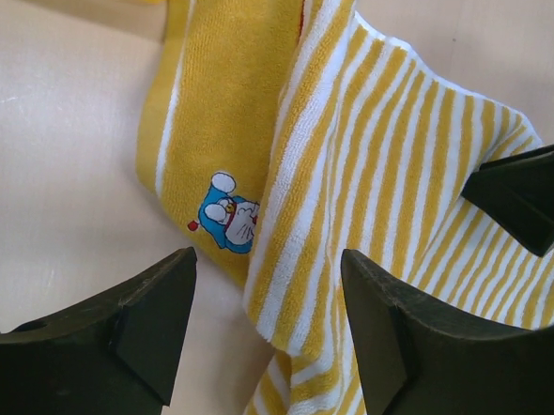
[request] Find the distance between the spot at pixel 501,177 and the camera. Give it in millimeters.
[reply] 250
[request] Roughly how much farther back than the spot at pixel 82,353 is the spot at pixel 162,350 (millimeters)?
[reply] 44
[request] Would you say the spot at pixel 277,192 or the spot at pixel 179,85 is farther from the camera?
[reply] spot at pixel 179,85
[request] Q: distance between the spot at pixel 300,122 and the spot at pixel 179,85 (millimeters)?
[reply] 73
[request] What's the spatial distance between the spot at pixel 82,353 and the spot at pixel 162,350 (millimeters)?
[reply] 47
